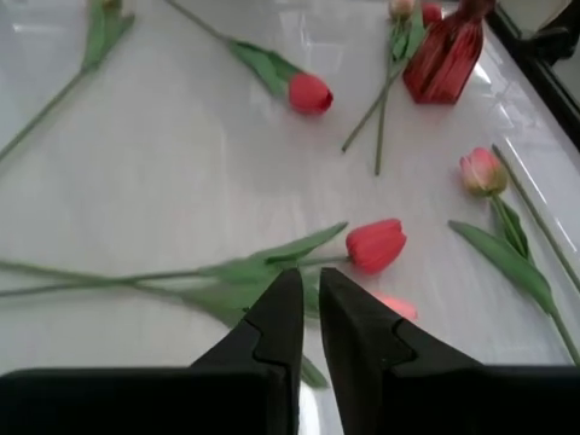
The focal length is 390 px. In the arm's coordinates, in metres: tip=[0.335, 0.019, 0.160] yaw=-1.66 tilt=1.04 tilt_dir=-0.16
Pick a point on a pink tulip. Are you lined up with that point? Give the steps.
Pink tulip: at (483, 175)
Where the gripper would land, going straight down: (259, 416)
Offset right in the image ≈ 0.192 m
Offset up in the image ≈ 0.195 m
Image right, in the arm's axes = (cos(yaw), sin(yaw)) = (cos(-1.66), sin(-1.66)) = (-0.089, -0.996)
Image up, in the arm's axes = (-sin(yaw), cos(yaw)) = (0.996, -0.089)
Move = offset right × image right + offset up × image up = 0.192 × (-0.089, -0.996) + 0.195 × (0.996, -0.089) = (0.177, -0.209) m
New position = tip + move = (0.335, 0.019) + (0.177, -0.209) = (0.512, -0.190) m
Length of the move = √(0.177² + (-0.209)²) = 0.274 m
Lined up (within 0.02 m)? 0.274 ≥ 0.02, so no
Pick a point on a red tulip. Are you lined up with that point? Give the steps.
Red tulip: at (377, 239)
Where the gripper would land, going straight down: (259, 416)
Offset right in the image ≈ 0.080 m
Offset up in the image ≈ 0.113 m
Image right, in the arm's axes = (cos(yaw), sin(yaw)) = (cos(-1.66), sin(-1.66)) = (-0.089, -0.996)
Image up, in the arm's axes = (-sin(yaw), cos(yaw)) = (0.996, -0.089)
Move = offset right × image right + offset up × image up = 0.080 × (-0.089, -0.996) + 0.113 × (0.996, -0.089) = (0.105, -0.090) m
New position = tip + move = (0.335, 0.019) + (0.105, -0.090) = (0.440, -0.071) m
Length of the move = √(0.105² + (-0.090)²) = 0.138 m
Lined up (within 0.02 m)? 0.138 ≥ 0.02, so no
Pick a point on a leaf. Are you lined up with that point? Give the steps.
Leaf: at (527, 278)
Where the gripper would land, going straight down: (259, 416)
Offset right in the image ≈ 0.210 m
Offset up in the image ≈ 0.103 m
Image right, in the arm's axes = (cos(yaw), sin(yaw)) = (cos(-1.66), sin(-1.66)) = (-0.089, -0.996)
Image up, in the arm's axes = (-sin(yaw), cos(yaw)) = (0.996, -0.089)
Move = offset right × image right + offset up × image up = 0.210 × (-0.089, -0.996) + 0.103 × (0.996, -0.089) = (0.084, -0.218) m
New position = tip + move = (0.335, 0.019) + (0.084, -0.218) = (0.419, -0.199) m
Length of the move = √(0.084² + (-0.218)²) = 0.234 m
Lined up (within 0.02 m)? 0.234 ≥ 0.02, so no
